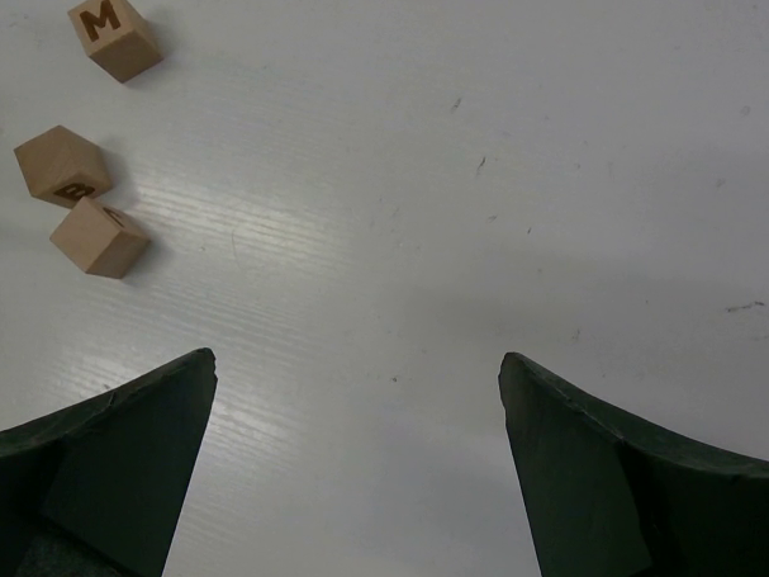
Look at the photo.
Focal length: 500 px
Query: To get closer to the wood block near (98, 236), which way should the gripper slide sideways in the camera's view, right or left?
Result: left
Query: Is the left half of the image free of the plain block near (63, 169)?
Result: no
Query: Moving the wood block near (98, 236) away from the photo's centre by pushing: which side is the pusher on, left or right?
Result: right
